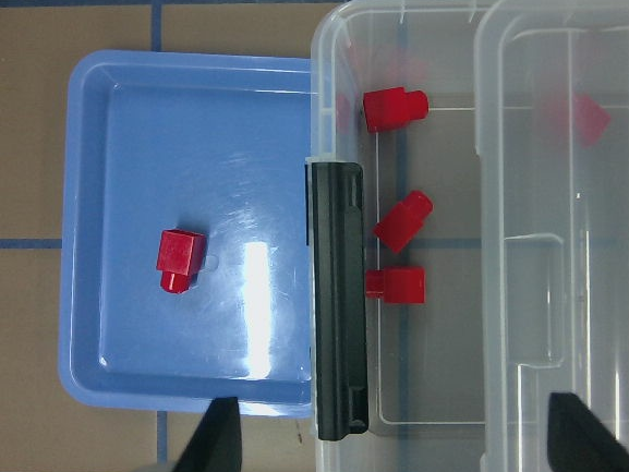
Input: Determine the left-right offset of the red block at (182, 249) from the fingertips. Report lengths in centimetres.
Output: Left 16.9 centimetres.
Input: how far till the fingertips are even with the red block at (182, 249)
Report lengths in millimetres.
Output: 300 millimetres.
